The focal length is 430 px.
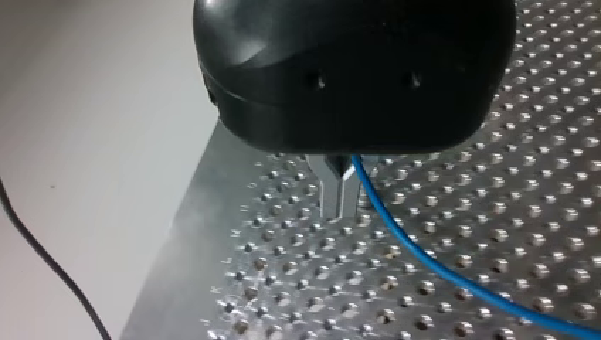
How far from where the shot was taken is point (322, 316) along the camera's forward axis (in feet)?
0.801

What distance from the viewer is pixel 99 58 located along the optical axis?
167.2 centimetres

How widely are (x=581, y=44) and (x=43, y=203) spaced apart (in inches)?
53.00

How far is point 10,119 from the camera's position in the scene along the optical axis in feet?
4.971

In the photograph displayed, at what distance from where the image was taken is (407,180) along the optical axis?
0.291 meters

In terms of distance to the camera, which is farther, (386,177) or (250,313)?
(386,177)

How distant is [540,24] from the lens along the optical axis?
14.33 inches

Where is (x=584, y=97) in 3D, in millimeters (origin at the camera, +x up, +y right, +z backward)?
(59, 201, -310)

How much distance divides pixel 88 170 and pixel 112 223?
238 mm

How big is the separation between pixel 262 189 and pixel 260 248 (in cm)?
4.8

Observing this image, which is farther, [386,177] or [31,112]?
[31,112]

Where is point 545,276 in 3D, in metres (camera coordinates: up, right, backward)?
(-0.054, 0.132, -0.238)

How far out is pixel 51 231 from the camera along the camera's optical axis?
3.936ft

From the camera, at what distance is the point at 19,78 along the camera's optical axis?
1676 millimetres

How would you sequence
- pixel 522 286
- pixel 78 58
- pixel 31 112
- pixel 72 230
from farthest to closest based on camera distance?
pixel 78 58 > pixel 31 112 > pixel 72 230 > pixel 522 286

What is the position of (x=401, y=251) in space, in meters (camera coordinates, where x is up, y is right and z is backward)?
(-0.043, 0.059, -0.260)

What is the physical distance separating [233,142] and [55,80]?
1597 millimetres

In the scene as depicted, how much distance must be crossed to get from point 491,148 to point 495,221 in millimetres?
59

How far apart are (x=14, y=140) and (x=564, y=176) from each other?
1.625 m

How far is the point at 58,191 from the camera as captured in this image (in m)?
1.265

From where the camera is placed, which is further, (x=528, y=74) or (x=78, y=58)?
(x=78, y=58)

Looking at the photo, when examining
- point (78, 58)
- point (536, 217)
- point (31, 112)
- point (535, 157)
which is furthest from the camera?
point (78, 58)

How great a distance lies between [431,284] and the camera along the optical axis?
0.807 ft
